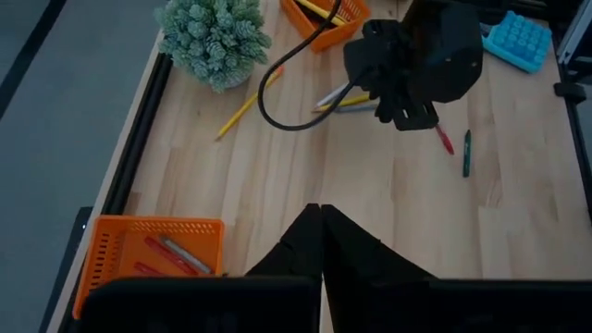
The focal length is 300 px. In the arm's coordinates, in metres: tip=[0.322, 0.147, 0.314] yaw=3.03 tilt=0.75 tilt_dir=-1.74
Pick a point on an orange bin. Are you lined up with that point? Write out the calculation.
Orange bin: at (117, 249)
Spot straight below the gripper: (293, 275)
Error right in the picture ≈ -0.229 m
Error up in the picture ≈ 0.028 m
Picture right, in the arm's axes = (cos(yaw), sin(yaw)) = (cos(3.03), sin(3.03)) = (-0.994, 0.111)
Picture up, in the arm's axes = (-sin(yaw), cos(yaw)) = (-0.111, -0.994)
Move = error right · picture right + error up · picture up = -0.229 · (-0.994, 0.111) + 0.028 · (-0.111, -0.994) = (0.225, -0.053) m
New position = tip + move = (0.322, 0.147) + (0.225, -0.053) = (0.547, 0.094) m
Distance to move = √(0.225² + (-0.053)²) = 0.231 m
Lined up (within 0.02 m)? 0.231 ≥ 0.02, so no
